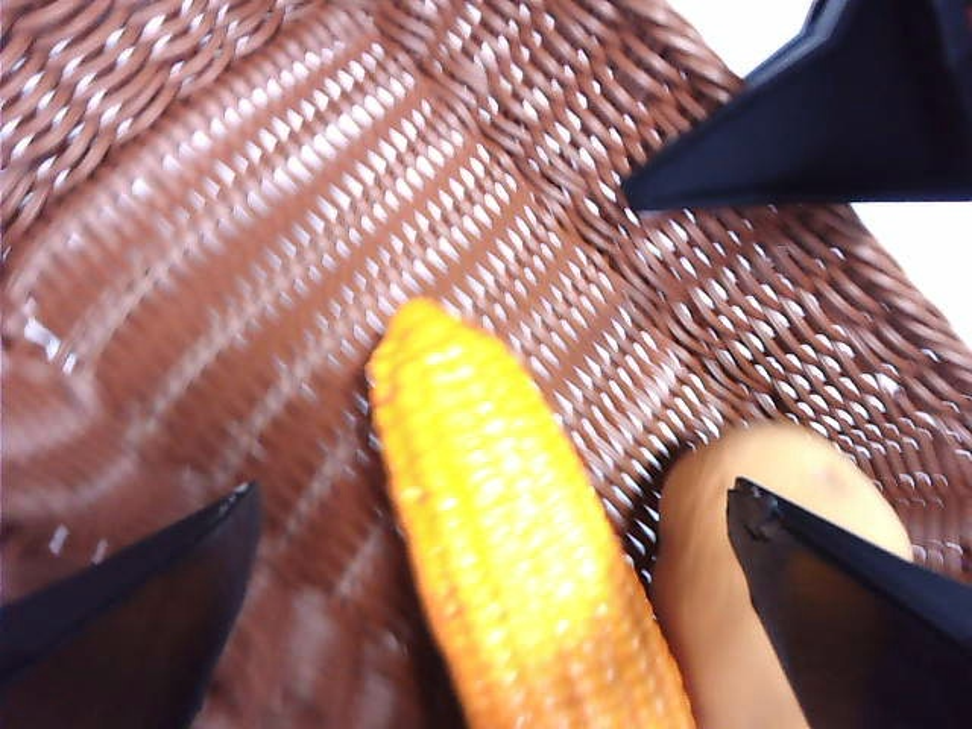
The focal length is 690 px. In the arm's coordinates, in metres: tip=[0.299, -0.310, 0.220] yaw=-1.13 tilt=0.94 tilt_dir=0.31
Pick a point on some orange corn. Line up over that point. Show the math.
Orange corn: at (509, 545)
Where the gripper would land: (479, 543)
Error right in the picture: about 0.008 m
Error up in the picture: about 0.000 m
Picture right, in the arm's axes = (cos(yaw), sin(yaw)) = (cos(-1.13), sin(-1.13)) = (0.427, -0.904)
Picture up, in the arm's axes = (-sin(yaw), cos(yaw)) = (0.904, 0.427)
Move = error right * picture right + error up * picture up = 0.008 * (0.427, -0.904) + 0.000 * (0.904, 0.427) = (0.003, -0.007) m
Goal = tip + move = (0.299, -0.310) + (0.003, -0.007) = (0.302, -0.317) m
Length of the move = sqrt(0.003^2 + (-0.007)^2) = 0.008 m
Lined up before moving (within 0.02 m)? 0.008 < 0.02, so yes
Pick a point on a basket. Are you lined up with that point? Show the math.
Basket: at (302, 228)
Where the gripper would land: (479, 543)
Error right in the picture: about -0.050 m
Error up in the picture: about 0.090 m
Picture right, in the arm's axes = (cos(yaw), sin(yaw)) = (cos(-1.13), sin(-1.13)) = (0.427, -0.904)
Picture up, in the arm's axes = (-sin(yaw), cos(yaw)) = (0.904, 0.427)
Move = error right * picture right + error up * picture up = -0.050 * (0.427, -0.904) + 0.090 * (0.904, 0.427) = (0.060, 0.084) m
Goal = tip + move = (0.299, -0.310) + (0.060, 0.084) = (0.359, -0.226) m
Length of the move = sqrt(0.060^2 + 0.084^2) = 0.103 m
Lined up (within 0.02 m)? 0.103 >= 0.02, so no
